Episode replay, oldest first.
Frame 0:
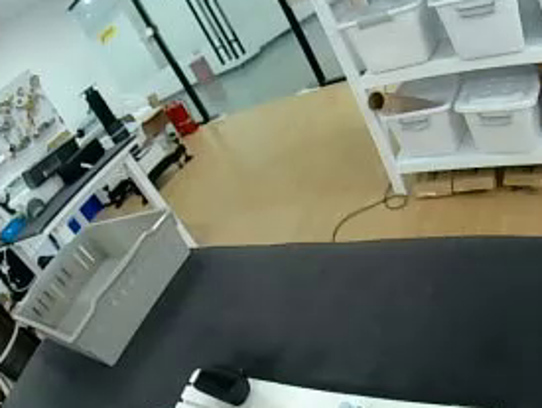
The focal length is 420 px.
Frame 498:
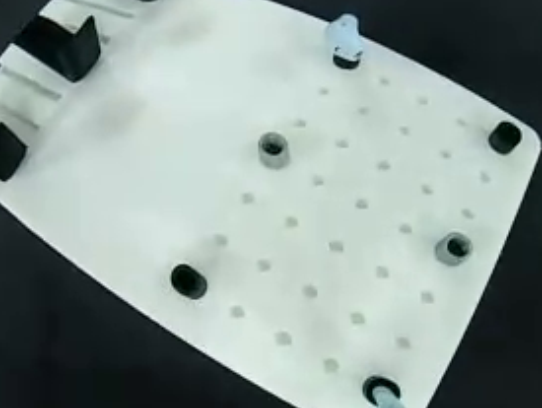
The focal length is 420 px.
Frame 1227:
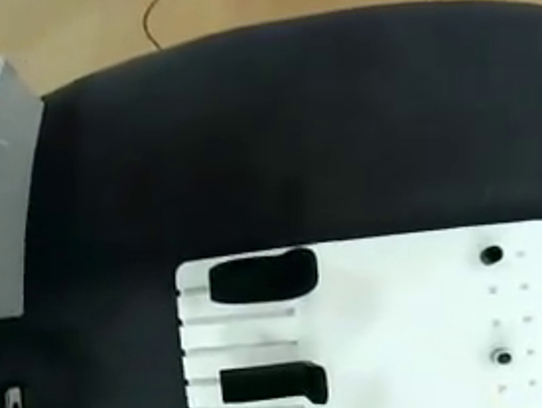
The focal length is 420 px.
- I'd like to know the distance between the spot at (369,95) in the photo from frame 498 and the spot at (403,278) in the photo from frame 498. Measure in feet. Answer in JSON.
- {"answer_ft": 0.3}
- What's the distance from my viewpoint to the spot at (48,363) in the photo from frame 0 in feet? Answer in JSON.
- {"answer_ft": 2.1}
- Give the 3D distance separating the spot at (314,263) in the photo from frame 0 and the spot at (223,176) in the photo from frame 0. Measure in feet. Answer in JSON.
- {"answer_ft": 8.9}
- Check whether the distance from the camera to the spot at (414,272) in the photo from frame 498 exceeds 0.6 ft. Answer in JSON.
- {"answer": false}
